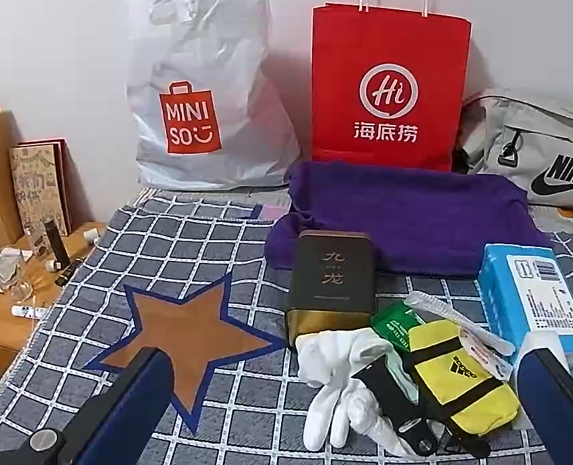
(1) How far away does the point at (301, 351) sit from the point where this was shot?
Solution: 33.6 cm.
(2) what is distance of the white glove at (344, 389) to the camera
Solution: 30.9 cm.
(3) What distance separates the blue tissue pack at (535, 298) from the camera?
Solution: 34.7 cm.
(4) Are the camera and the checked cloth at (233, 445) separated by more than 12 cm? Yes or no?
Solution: Yes.
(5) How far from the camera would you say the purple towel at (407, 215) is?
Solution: 57.0 cm.
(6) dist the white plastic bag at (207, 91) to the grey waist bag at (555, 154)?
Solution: 53.5 cm.
